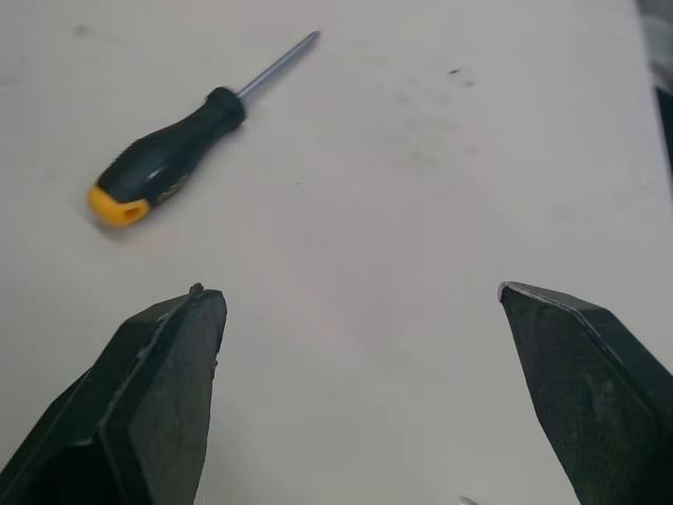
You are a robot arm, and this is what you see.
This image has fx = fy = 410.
What is the distance between the camera and the surface at <280, 61>? Answer in a sentence.
From the lens, the surface at <280, 61> is about 0.221 metres away.

I'm trying to tell which is farther from the camera, the surface at <363, 76> or the surface at <155, 223>. Answer in a sentence.
Seen from the camera, of the surface at <363, 76> and the surface at <155, 223> the further one is the surface at <363, 76>.

depth from camera for the surface at <579, 468>
Answer in a sentence.
The surface at <579, 468> lies at roughly 0.069 metres from the camera.

